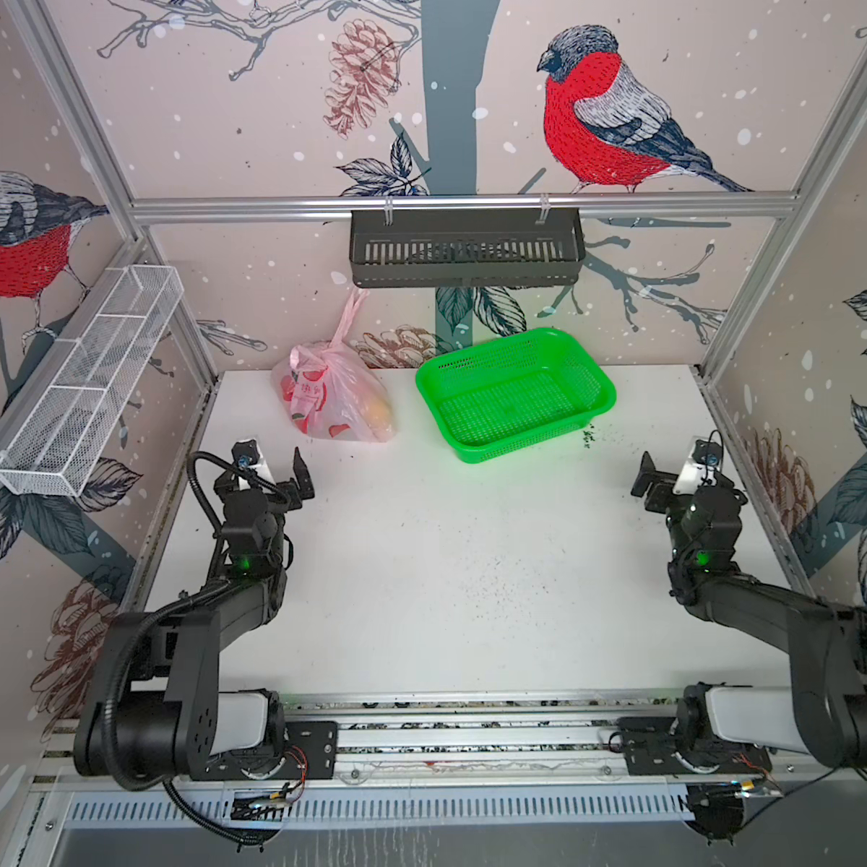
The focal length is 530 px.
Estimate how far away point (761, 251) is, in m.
1.048
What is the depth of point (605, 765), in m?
0.732
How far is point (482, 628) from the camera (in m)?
0.864
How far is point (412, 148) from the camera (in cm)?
92.1
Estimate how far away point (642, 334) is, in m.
1.226
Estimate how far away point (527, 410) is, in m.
1.174
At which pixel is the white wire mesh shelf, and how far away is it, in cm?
(138, 300), 94.7 cm
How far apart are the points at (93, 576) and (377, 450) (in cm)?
53.5
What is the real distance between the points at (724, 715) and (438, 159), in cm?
93.2
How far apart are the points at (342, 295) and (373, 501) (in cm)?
44.4
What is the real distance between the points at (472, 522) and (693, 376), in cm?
67.9
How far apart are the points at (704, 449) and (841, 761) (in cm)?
42.3
